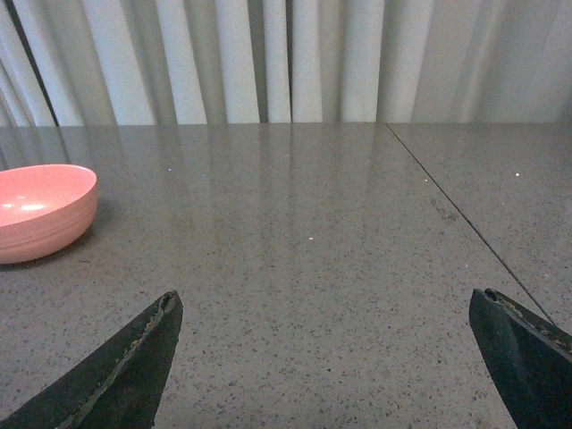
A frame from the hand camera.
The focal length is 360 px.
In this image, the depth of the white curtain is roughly 64.9 cm.
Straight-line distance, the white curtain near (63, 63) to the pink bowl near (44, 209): 42.1 cm.
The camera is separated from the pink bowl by 37.3 cm.
